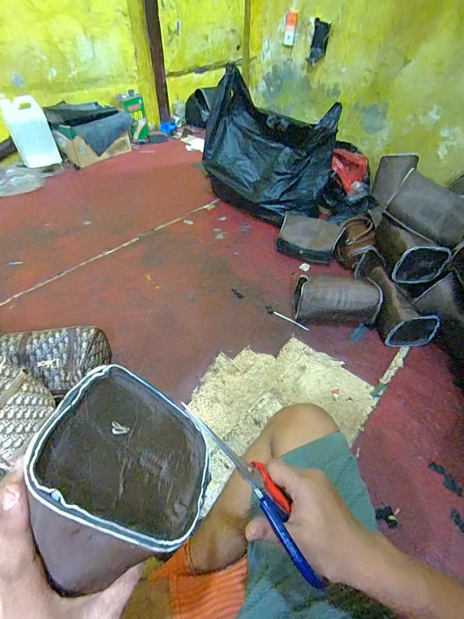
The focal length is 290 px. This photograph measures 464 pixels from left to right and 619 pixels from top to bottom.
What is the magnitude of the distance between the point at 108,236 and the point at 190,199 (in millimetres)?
544

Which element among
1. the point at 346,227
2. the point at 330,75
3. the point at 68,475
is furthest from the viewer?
the point at 330,75

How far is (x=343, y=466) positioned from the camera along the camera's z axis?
1.496ft

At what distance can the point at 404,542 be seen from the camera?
22.23 inches

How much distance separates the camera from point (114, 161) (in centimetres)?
201.6

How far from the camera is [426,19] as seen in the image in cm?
116.7

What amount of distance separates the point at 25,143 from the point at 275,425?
217.8cm

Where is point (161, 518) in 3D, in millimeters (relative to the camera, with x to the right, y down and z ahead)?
(-53, 155, 217)

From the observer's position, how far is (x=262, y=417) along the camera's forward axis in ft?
2.349

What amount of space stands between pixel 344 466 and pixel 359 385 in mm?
383

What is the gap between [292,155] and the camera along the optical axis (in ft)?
4.176

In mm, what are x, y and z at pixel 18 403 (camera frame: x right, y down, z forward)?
(-415, 182, 570)

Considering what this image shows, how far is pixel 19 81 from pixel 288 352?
2168 millimetres

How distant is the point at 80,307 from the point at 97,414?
851 mm

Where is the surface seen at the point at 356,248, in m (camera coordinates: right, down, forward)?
(0.463, -0.225, 1.084)

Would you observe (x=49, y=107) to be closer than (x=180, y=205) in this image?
No

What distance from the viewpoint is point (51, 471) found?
193 millimetres

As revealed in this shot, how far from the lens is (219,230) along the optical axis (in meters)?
1.304

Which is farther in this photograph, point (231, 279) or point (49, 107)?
point (49, 107)

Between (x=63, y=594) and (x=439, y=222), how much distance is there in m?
1.064

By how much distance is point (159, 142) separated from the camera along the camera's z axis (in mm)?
2344

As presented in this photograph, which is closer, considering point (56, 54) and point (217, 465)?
point (217, 465)

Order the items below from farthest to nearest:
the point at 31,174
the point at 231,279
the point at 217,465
the point at 31,174 → the point at 231,279 → the point at 217,465
